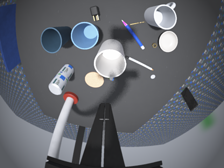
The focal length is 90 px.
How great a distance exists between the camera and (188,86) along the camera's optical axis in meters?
1.199

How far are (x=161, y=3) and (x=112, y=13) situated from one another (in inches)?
6.82

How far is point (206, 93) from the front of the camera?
4.305 ft

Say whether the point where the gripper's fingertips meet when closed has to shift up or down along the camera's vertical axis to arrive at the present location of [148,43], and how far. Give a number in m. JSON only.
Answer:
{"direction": "up", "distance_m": 0.176}

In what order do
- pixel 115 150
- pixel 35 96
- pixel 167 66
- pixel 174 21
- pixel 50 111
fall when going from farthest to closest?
1. pixel 50 111
2. pixel 35 96
3. pixel 167 66
4. pixel 174 21
5. pixel 115 150

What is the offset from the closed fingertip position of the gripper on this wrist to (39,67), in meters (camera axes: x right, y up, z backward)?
(-0.358, 0.114, -0.225)

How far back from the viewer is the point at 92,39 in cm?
27.6

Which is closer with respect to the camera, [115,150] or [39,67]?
[115,150]

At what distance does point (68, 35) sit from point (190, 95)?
165.2 centimetres

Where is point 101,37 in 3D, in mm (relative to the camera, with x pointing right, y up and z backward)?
(-36, 158, -287)

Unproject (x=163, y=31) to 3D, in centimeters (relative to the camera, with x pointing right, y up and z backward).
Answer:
(18.2, 18.5, -25.4)

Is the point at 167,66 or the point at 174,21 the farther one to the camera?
the point at 167,66

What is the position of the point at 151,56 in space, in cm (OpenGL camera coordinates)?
(15.3, 10.6, -32.3)

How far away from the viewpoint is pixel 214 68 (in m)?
0.907

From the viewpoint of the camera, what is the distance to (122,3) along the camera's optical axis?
0.207 metres

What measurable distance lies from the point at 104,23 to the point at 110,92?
1.027ft

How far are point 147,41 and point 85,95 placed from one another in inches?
15.43

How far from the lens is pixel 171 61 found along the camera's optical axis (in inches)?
12.83

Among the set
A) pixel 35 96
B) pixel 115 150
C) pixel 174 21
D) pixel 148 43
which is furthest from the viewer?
pixel 35 96

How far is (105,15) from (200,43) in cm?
42.0

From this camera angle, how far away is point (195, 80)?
1.113m

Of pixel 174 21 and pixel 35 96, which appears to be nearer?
pixel 174 21

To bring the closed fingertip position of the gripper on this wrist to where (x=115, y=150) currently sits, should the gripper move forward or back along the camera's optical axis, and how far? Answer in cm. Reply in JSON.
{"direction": "back", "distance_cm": 5.7}

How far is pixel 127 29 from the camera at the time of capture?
265 mm

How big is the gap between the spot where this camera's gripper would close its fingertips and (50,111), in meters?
0.754

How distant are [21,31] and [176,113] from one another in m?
2.683

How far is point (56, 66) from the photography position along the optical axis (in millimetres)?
364
